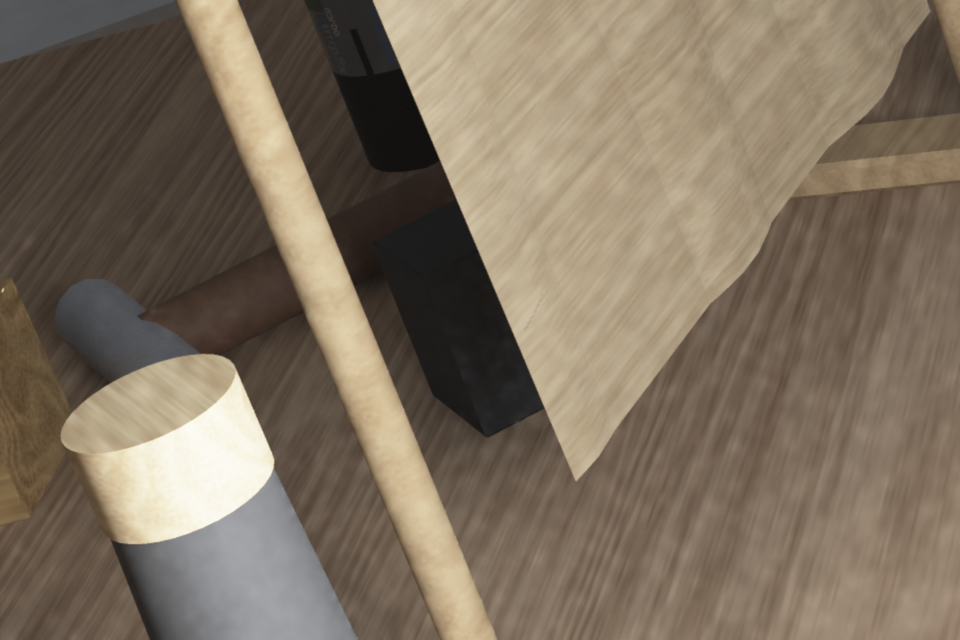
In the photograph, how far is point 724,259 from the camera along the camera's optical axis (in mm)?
909

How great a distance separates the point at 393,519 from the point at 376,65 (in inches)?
18.20

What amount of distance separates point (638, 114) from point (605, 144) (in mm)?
19

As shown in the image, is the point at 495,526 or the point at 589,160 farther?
the point at 495,526

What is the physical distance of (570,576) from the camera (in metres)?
0.952

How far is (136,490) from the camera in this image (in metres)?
0.542

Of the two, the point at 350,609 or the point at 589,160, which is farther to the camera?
the point at 350,609

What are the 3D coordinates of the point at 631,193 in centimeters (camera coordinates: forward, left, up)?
(87.8, -3.8, 3.2)

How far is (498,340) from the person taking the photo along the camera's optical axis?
1039 millimetres

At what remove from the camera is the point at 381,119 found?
1.264 m

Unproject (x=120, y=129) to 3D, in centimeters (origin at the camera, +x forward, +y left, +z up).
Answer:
(142.9, 14.9, 7.9)

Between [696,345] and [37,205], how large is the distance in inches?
16.16

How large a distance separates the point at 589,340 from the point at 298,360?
31.0 cm

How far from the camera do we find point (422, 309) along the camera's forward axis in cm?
104.4

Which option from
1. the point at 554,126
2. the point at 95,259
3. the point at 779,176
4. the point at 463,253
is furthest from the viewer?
the point at 95,259

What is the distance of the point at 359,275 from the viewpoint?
1.180 m

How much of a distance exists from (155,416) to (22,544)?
56.1 centimetres

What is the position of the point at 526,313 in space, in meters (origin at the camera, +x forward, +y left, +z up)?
(0.830, -0.011, 0.002)

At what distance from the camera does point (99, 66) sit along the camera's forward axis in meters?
1.516

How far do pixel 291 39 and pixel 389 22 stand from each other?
0.665m

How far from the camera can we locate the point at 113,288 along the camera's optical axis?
120.1cm

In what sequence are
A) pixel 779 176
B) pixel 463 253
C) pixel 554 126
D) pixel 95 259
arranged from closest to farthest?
pixel 554 126 < pixel 779 176 < pixel 463 253 < pixel 95 259
